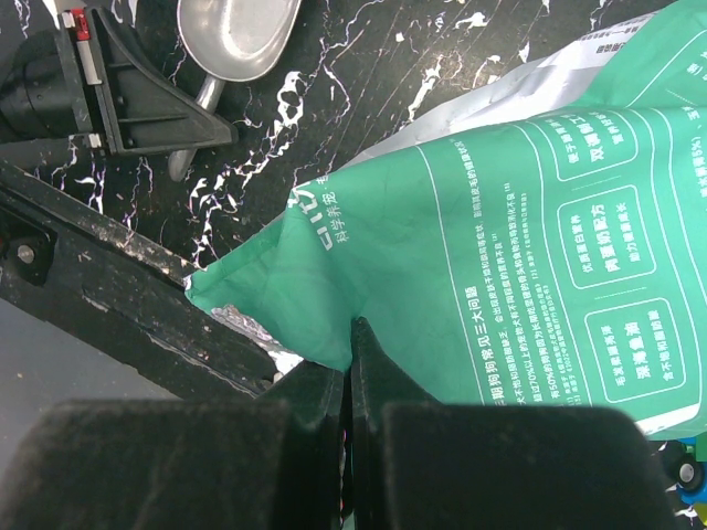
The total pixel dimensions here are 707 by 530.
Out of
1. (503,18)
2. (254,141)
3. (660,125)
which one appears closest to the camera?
(660,125)

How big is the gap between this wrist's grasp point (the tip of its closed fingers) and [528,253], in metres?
0.071

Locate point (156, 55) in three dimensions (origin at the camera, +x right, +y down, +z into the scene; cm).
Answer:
(-17.0, -18.3, 36.8)

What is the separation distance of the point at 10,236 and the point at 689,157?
57.4 centimetres

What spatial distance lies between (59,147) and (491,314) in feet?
1.463

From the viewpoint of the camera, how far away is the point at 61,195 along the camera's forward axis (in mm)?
435

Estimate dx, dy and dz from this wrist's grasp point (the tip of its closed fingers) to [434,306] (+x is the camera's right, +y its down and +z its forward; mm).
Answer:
(30, -7, 6)

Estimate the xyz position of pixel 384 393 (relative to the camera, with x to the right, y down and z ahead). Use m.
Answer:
(0.006, 0.024, 0.082)

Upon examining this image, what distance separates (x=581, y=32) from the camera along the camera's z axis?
0.968 feet

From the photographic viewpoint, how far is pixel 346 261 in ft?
0.468

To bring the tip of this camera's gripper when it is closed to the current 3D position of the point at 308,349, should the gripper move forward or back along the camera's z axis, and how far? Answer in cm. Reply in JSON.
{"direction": "back", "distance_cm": 4.1}

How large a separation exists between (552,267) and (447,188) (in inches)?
1.98

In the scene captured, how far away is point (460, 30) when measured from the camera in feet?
1.022

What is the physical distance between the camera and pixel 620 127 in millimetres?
154

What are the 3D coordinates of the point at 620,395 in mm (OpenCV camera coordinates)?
(97, 46, 157)

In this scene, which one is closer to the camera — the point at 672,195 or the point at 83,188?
the point at 672,195

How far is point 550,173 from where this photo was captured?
0.153 meters

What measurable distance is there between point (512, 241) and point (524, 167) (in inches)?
1.04

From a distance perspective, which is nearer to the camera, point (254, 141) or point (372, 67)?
point (372, 67)

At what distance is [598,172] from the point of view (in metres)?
0.155

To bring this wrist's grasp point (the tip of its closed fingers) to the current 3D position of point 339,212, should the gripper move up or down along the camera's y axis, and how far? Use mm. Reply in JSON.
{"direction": "up", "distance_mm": 38}

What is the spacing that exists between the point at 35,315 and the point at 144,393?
15.4 cm

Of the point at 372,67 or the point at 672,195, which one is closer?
the point at 672,195

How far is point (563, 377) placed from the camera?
156 millimetres

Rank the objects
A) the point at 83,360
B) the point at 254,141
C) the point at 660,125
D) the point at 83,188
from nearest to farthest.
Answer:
the point at 660,125, the point at 254,141, the point at 83,188, the point at 83,360

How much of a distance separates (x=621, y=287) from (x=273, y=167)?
0.289 meters

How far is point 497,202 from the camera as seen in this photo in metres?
0.154
